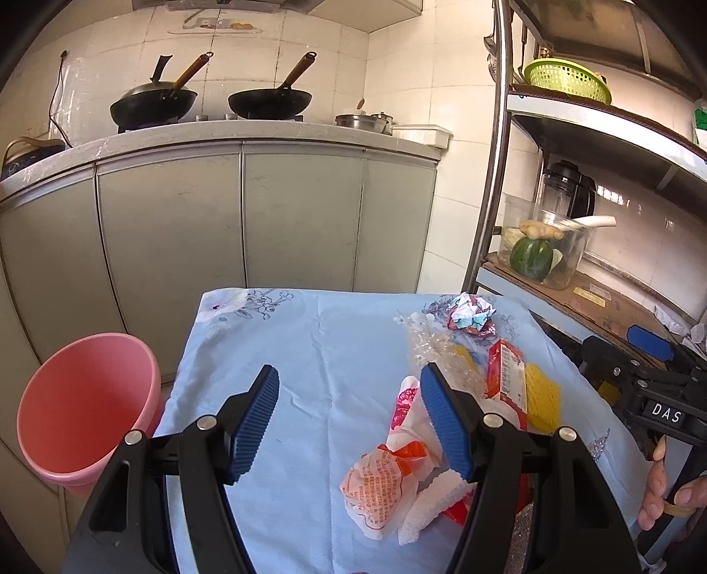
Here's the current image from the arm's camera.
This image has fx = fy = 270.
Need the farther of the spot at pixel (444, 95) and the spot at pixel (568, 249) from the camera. the spot at pixel (444, 95)
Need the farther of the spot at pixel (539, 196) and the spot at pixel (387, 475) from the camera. the spot at pixel (539, 196)
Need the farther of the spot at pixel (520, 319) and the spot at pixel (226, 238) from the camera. the spot at pixel (226, 238)
